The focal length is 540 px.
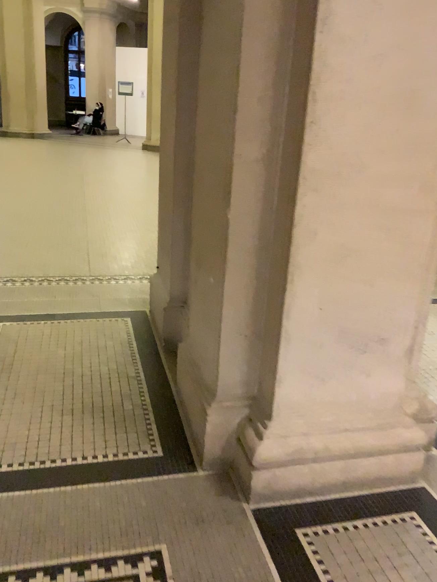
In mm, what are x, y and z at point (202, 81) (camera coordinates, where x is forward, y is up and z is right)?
(2124, 838, -64)

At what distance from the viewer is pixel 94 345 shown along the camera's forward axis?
310cm

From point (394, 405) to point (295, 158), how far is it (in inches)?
40.7

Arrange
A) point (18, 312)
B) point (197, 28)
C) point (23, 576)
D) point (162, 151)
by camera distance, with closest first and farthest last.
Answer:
point (23, 576), point (197, 28), point (162, 151), point (18, 312)

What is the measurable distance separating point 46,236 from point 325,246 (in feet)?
12.2

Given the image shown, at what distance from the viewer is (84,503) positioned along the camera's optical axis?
1896 millimetres

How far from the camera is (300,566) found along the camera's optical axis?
1.71m

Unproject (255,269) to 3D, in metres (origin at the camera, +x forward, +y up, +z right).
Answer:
(1.94, 0.08, 0.13)

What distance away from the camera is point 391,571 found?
171 centimetres

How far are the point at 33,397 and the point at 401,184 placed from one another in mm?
1869

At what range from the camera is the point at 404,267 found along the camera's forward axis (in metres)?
1.88

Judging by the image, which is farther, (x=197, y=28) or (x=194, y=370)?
(x=197, y=28)

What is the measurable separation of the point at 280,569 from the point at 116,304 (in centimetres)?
233

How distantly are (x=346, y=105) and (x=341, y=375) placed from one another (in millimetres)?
945

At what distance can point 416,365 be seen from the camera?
9.94 feet

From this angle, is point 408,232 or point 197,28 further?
point 197,28

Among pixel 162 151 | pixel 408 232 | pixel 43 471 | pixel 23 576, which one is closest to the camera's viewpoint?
pixel 23 576

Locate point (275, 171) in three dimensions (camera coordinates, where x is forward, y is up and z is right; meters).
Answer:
(1.83, 0.41, 0.20)

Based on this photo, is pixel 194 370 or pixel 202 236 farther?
pixel 194 370

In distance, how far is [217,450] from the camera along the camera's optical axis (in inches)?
83.6

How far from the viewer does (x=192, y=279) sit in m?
2.36

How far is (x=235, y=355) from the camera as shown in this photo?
2.03m

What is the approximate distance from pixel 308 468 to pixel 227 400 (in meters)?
0.39
